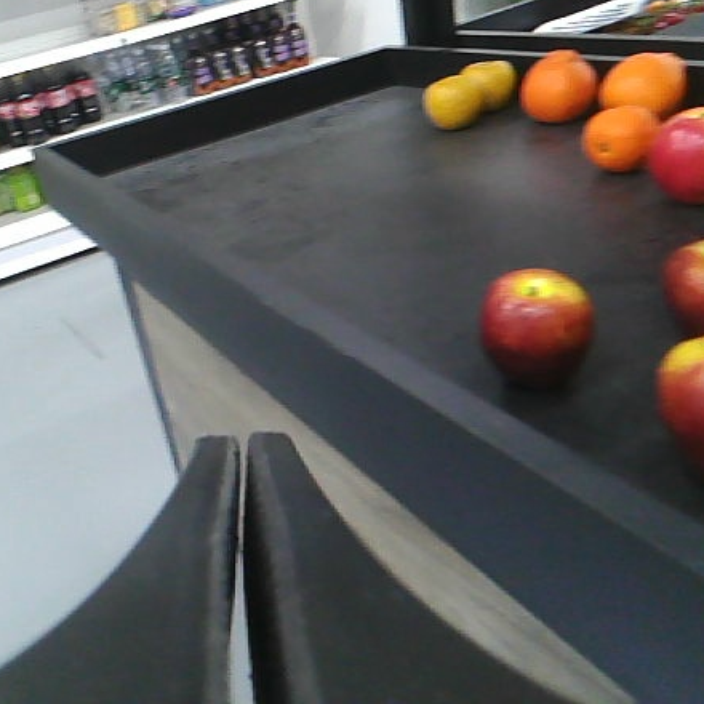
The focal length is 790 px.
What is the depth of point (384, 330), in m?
0.690
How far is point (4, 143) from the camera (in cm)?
298.2
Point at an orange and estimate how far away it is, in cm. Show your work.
Pixel: (618, 135)
Opposite edges: (604, 169), (630, 105)
Size in pixels = sqrt((630 - 604)^2 + (169 - 105)^2) = 69 px
Real size: about 7.5 cm
Depth = focal length * real size / size in pixels = 790 * 7.5 / 69 = 85.9 cm
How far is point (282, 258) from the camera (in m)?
0.879
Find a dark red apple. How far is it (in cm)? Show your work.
Pixel: (536, 312)
Opposite edges: (536, 269), (536, 388)
Size in pixels = 388 - 269 = 119 px
Real size: about 8.4 cm
Depth = focal length * real size / size in pixels = 790 * 8.4 / 119 = 55.8 cm
